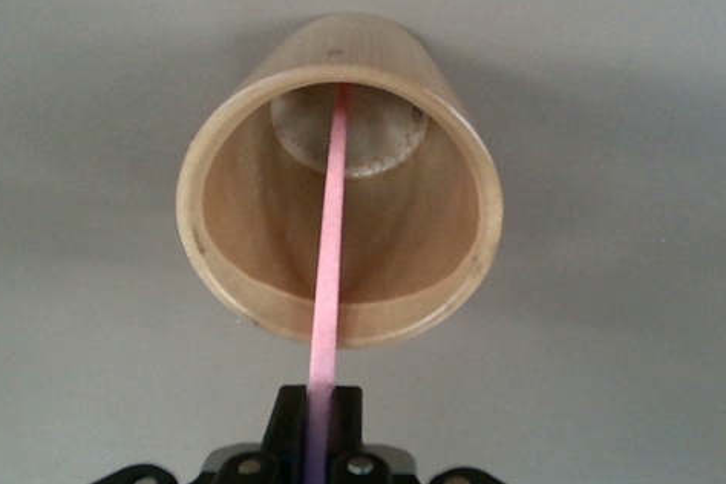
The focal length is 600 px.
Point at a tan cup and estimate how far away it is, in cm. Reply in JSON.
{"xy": [421, 189], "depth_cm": 22.8}
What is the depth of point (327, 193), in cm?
19.7
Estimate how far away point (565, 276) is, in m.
0.301
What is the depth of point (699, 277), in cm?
30.0
